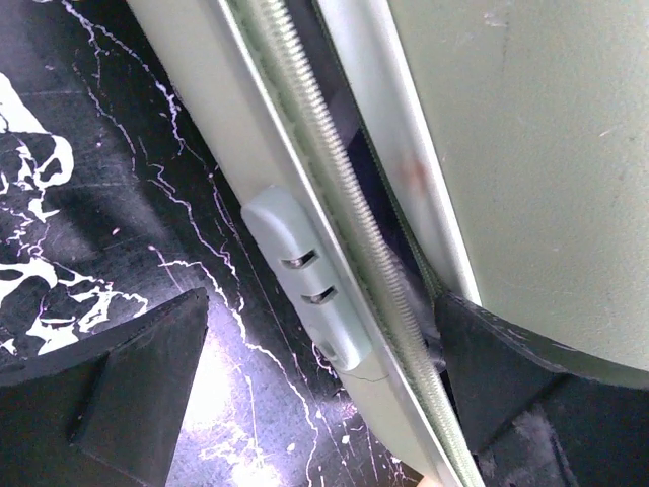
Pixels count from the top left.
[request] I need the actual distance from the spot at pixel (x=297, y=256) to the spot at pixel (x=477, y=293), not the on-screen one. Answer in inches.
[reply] Approximately 2.6 inches.
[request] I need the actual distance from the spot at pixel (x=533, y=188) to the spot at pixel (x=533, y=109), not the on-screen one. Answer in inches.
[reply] Approximately 0.9 inches.
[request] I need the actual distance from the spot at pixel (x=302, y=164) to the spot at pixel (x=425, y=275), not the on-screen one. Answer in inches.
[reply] Approximately 2.5 inches.
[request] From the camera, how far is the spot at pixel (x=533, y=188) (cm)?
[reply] Approximately 11.0 centimeters.
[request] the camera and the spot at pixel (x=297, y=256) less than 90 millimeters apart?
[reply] No.
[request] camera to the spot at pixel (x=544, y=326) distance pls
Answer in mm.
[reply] Approximately 129 millimeters.
